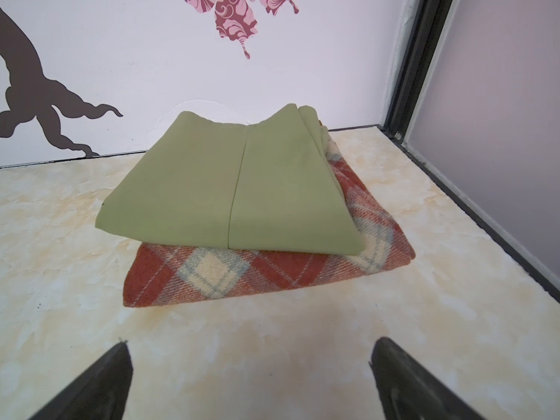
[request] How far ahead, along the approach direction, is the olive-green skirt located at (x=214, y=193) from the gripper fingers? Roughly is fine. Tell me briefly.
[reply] About 15 centimeters.
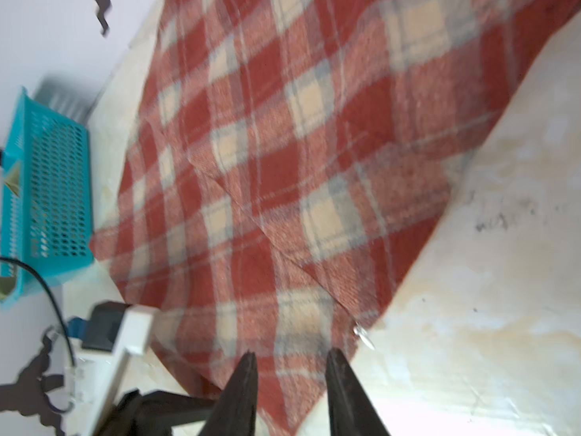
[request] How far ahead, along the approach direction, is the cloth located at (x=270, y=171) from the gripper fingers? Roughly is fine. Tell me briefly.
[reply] About 17 centimeters.
